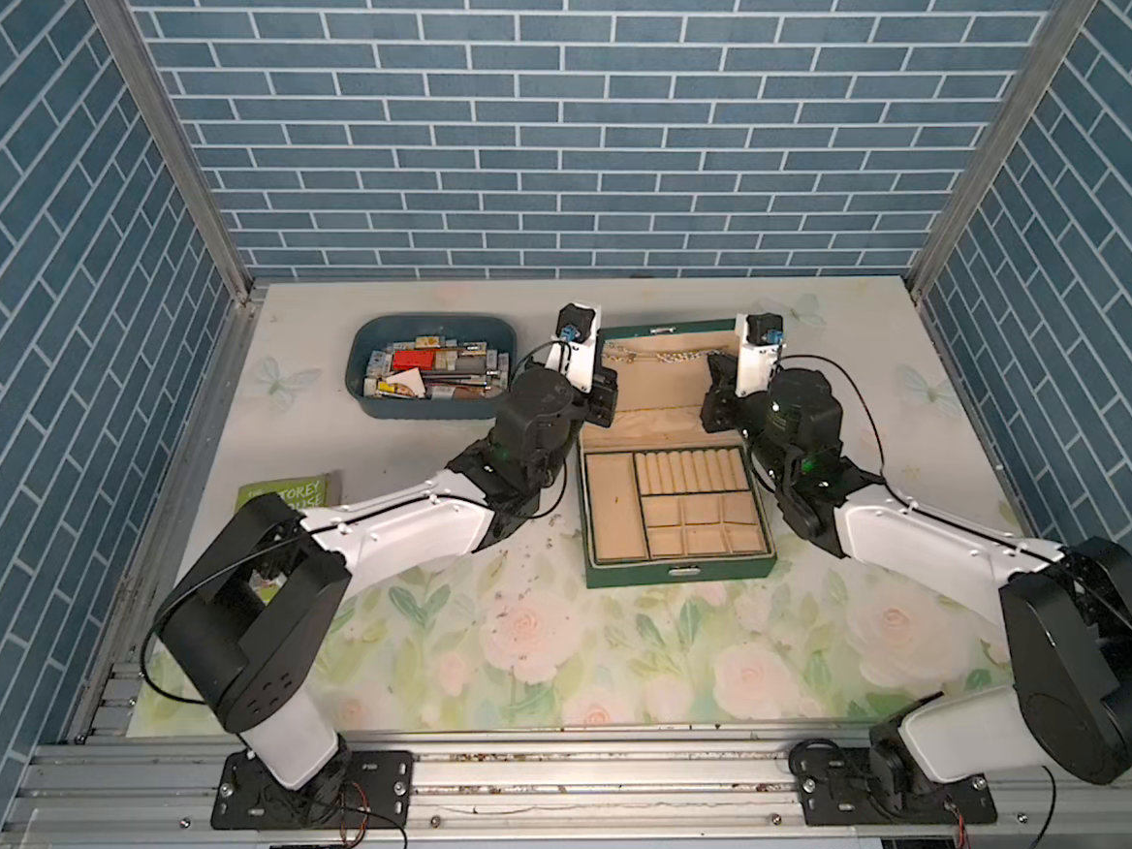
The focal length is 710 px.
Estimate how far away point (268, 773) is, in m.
0.609
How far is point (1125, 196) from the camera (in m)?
0.823
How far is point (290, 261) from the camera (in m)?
1.248
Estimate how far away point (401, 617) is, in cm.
87.3
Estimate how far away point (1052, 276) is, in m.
0.954
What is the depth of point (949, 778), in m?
0.617
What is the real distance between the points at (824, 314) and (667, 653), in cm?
64.1
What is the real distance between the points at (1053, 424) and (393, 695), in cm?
91.2
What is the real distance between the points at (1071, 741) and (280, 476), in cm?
87.7
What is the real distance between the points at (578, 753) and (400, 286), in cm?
76.0
